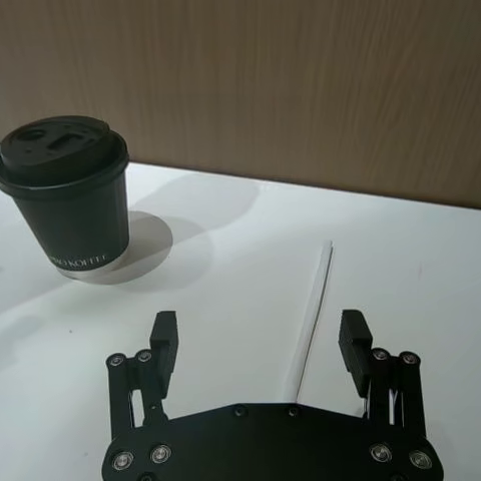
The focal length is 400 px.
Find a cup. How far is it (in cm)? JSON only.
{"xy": [59, 165], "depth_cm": 24.4}
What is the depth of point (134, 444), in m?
0.11
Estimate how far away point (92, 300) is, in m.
0.30
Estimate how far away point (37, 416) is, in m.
0.23
